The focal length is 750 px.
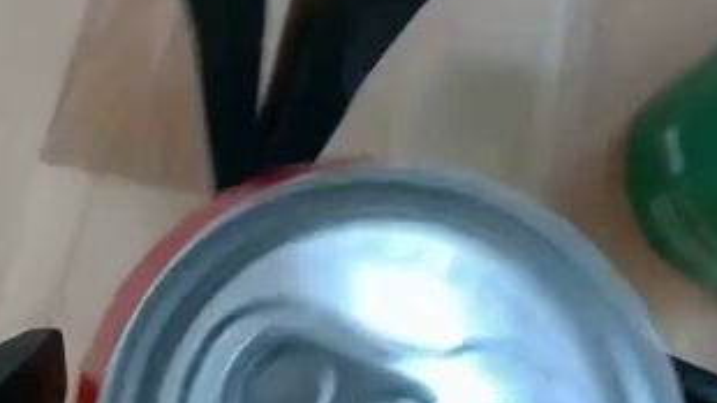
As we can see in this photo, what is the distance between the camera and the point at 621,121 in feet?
0.711

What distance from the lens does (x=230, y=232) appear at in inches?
3.02

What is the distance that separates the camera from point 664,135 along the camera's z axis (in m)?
0.190

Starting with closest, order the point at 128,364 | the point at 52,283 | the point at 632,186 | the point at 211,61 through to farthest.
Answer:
the point at 128,364 → the point at 211,61 → the point at 52,283 → the point at 632,186

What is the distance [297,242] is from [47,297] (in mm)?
128

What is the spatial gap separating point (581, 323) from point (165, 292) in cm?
4.3

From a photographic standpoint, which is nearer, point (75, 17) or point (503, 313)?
point (503, 313)

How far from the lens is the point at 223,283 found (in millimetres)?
76

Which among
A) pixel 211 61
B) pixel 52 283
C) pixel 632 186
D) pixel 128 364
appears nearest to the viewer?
pixel 128 364

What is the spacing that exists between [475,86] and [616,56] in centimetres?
4.1

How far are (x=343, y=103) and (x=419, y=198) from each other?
0.189 ft

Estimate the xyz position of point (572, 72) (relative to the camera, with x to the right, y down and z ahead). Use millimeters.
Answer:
(58, -35, 218)

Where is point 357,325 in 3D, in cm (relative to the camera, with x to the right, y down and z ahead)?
(0.0, 1.3, 7.8)

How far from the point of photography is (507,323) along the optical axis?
80 millimetres

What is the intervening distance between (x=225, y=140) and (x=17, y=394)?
0.061 metres

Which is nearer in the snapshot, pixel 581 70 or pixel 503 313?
pixel 503 313

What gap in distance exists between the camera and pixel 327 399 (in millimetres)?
76

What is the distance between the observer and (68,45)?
0.653 feet

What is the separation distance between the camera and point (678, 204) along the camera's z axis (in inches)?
7.33

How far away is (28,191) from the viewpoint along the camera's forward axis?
18.7 cm

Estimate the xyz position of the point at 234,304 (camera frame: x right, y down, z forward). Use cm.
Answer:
(-1.3, 1.1, 7.6)

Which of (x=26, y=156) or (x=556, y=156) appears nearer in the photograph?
(x=26, y=156)

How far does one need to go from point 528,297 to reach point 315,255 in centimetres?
2.2
